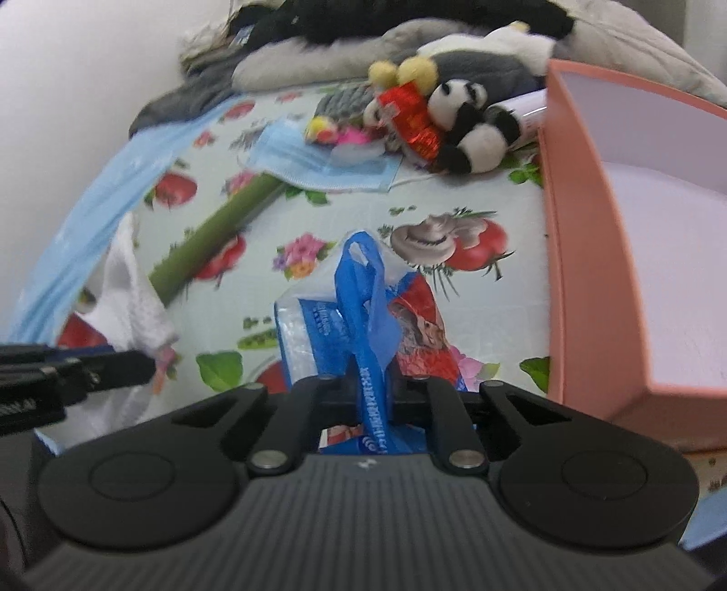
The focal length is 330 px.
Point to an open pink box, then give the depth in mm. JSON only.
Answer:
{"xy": [636, 227], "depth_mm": 246}

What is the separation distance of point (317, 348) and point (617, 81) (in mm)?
388

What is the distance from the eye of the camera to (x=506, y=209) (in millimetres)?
304

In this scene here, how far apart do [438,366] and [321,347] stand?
59 millimetres

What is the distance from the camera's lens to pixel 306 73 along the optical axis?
584 millimetres

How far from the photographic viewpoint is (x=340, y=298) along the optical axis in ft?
0.481

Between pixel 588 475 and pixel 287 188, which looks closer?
pixel 588 475

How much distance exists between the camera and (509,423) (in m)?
0.066

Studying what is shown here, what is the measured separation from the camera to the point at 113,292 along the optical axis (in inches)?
6.49

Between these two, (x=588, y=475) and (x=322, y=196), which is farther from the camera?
(x=322, y=196)

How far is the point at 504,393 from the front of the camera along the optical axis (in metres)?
0.083

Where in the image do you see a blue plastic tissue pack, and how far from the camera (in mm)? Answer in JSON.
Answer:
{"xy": [355, 318], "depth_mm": 135}

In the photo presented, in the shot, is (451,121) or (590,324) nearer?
(590,324)

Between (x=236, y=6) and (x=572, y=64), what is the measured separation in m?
2.049

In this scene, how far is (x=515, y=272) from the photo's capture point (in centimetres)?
25.6

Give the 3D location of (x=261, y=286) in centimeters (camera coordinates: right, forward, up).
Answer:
(-9.8, 29.6, -0.6)

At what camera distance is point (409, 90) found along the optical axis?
0.337m

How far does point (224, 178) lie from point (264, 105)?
0.233 metres

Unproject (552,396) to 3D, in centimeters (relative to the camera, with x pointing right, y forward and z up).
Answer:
(11.3, 17.7, -7.2)
